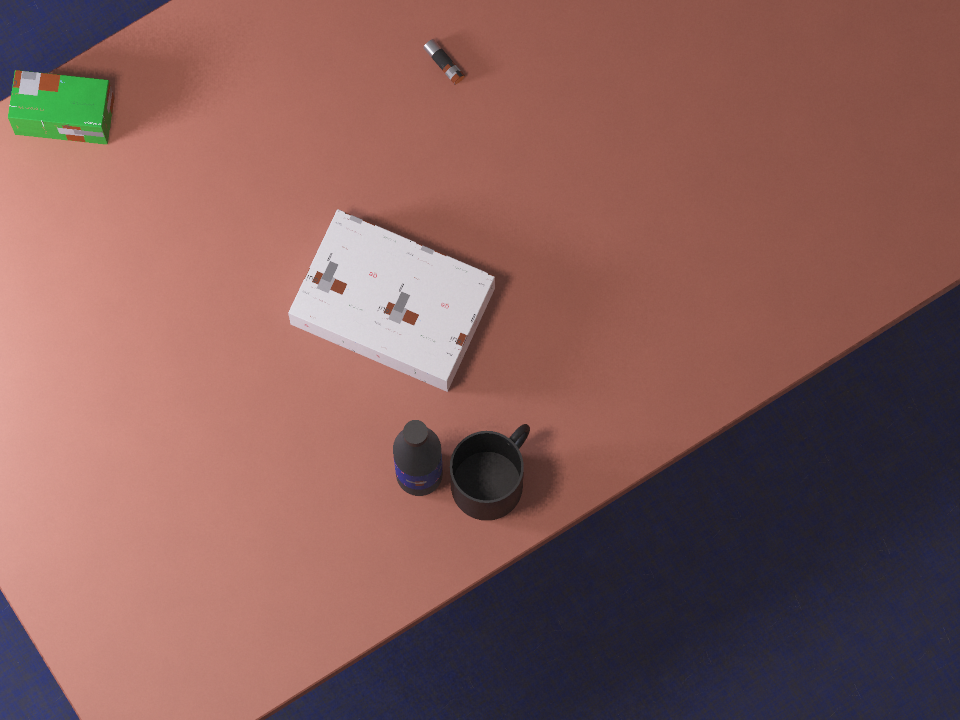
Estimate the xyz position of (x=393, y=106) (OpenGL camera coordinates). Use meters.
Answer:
(-0.113, 0.332, -4.588)

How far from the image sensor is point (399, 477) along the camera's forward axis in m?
4.405

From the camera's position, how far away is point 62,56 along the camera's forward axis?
18.273 ft

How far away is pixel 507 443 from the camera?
14.375ft

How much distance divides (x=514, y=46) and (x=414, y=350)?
0.450 metres

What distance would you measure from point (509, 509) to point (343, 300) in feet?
1.116

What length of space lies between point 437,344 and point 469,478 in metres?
0.176

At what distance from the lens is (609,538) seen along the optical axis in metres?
5.372

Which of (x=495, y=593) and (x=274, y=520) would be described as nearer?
(x=274, y=520)

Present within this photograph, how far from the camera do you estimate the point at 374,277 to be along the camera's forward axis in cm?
447.0

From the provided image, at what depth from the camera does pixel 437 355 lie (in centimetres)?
444.4

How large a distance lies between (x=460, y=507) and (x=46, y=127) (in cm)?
73.0

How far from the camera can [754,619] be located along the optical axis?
210.25 inches

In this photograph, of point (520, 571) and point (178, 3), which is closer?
point (178, 3)

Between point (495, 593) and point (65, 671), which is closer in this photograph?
point (65, 671)

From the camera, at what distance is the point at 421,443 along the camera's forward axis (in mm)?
4245

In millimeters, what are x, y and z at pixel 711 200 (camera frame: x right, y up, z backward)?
(301, 207, -4554)
